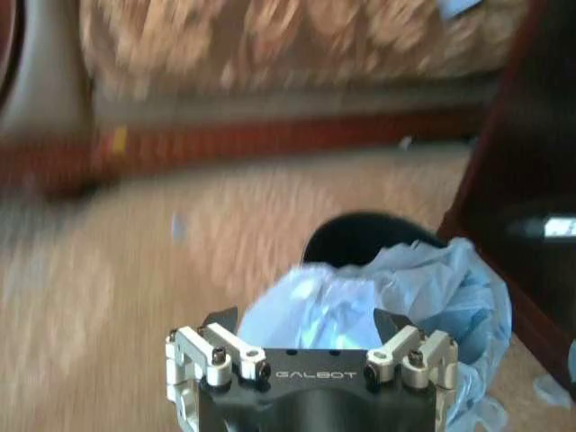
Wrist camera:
7 inches — is the bag at (422, 288) closer than that to the camera? Yes or no? Answer: no
40 inches — is the bin at (360, 238) closer than that to the camera? Yes or no? Answer: yes
47 inches — is point (490, 137) closer than that to the camera? Yes or no? Answer: yes
15 inches — is point (167, 178) closer than that to the camera? Yes or no? Answer: no
15 inches — is point (537, 255) closer than that to the camera? Yes or no? Answer: no
60 inches — is point (515, 176) closer than that to the camera? Yes or no? Answer: yes
how far away is point (513, 157) from the camera in this shot
Tell me briefly. Answer: 25.6 inches or so.
Let me check the distance from the bag at (422, 288) to the bin at (360, 238). Tell me briefly. Answer: Somewhere around 5.6 inches.
